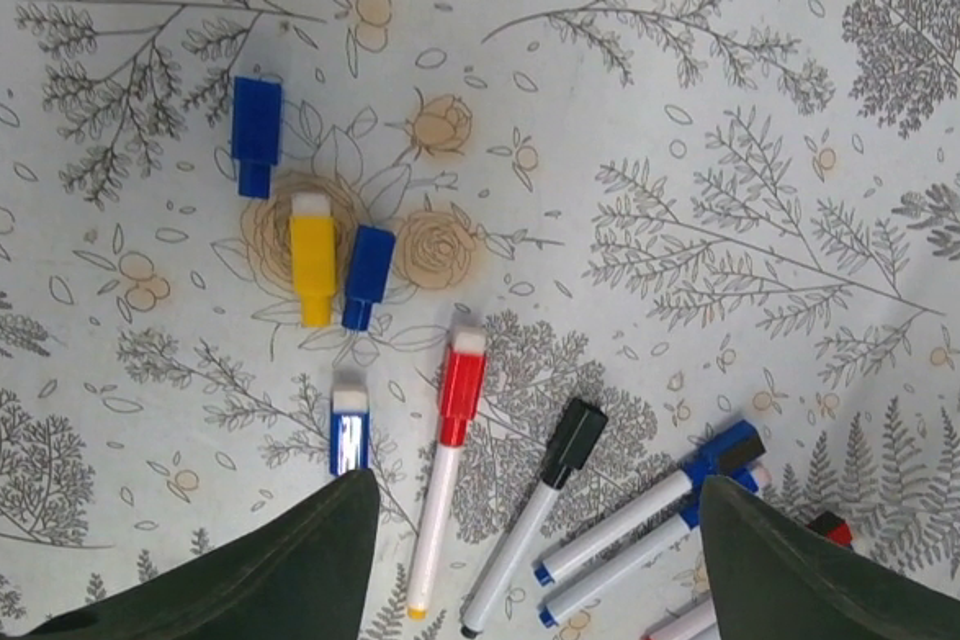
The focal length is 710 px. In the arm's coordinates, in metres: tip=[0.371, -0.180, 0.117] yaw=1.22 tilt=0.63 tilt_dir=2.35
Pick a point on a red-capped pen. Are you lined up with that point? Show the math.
Red-capped pen: pixel (465, 364)
Where the gripper would land if lowered straight down: (461, 370)
Gap right in the image ≈ 0.002 m
Gap up in the image ≈ 0.003 m
Image right, in the arm's axes = (cos(yaw), sin(yaw)) = (cos(1.22), sin(1.22)) = (0.344, 0.939)
Image up, in the arm's axes = (-sin(yaw), cos(yaw)) = (-0.939, 0.344)
Move = gap right × image right + gap up × image up = 0.002 × (0.344, 0.939) + 0.003 × (-0.939, 0.344) = (-0.002, 0.003) m
Goal = tip + move = (0.371, -0.180) + (-0.002, 0.003) = (0.369, -0.177) m
Distance to move = √((-0.002)² + 0.003²) = 0.004 m
Lined up (within 0.02 m)? 0.004 < 0.02, so yes
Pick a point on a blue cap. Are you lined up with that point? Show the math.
Blue cap: pixel (373, 246)
Where the gripper would land if lowered straight down: (461, 370)
Gap right in the image ≈ -0.025 m
Gap up in the image ≈ 0.043 m
Image right, in the arm's axes = (cos(yaw), sin(yaw)) = (cos(1.22), sin(1.22)) = (0.344, 0.939)
Image up, in the arm's axes = (-sin(yaw), cos(yaw)) = (-0.939, 0.344)
Move = gap right × image right + gap up × image up = -0.025 × (0.344, 0.939) + 0.043 × (-0.939, 0.344) = (-0.049, -0.009) m
Goal = tip + move = (0.371, -0.180) + (-0.049, -0.009) = (0.322, -0.189) m
Distance to move = √((-0.049)² + (-0.009)²) = 0.050 m
Lined up (within 0.02 m)? 0.050 ≥ 0.02, so no
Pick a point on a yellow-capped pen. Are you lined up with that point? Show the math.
Yellow-capped pen: pixel (311, 208)
Where the gripper would land if lowered straight down: (461, 370)
Gap right in the image ≈ -0.043 m
Gap up in the image ≈ 0.054 m
Image right, in the arm's axes = (cos(yaw), sin(yaw)) = (cos(1.22), sin(1.22)) = (0.344, 0.939)
Image up, in the arm's axes = (-sin(yaw), cos(yaw)) = (-0.939, 0.344)
Move = gap right × image right + gap up × image up = -0.043 × (0.344, 0.939) + 0.054 × (-0.939, 0.344) = (-0.065, -0.022) m
Goal = tip + move = (0.371, -0.180) + (-0.065, -0.022) = (0.306, -0.202) m
Distance to move = √((-0.065)² + (-0.022)²) = 0.069 m
Lined up (within 0.02 m)? 0.069 ≥ 0.02, so no
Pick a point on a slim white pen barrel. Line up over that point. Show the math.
Slim white pen barrel: pixel (512, 552)
Where the gripper would land if lowered straight down: (461, 370)
Gap right in the image ≈ 0.018 m
Gap up in the image ≈ -0.075 m
Image right, in the arm's axes = (cos(yaw), sin(yaw)) = (cos(1.22), sin(1.22)) = (0.344, 0.939)
Image up, in the arm's axes = (-sin(yaw), cos(yaw)) = (-0.939, 0.344)
Move = gap right × image right + gap up × image up = 0.018 × (0.344, 0.939) + (-0.075) × (-0.939, 0.344) = (0.077, -0.009) m
Goal = tip + move = (0.371, -0.180) + (0.077, -0.009) = (0.448, -0.189) m
Distance to move = √(0.077² + (-0.009)²) = 0.078 m
Lined up before moving (within 0.02 m)? 0.078 ≥ 0.02, so no
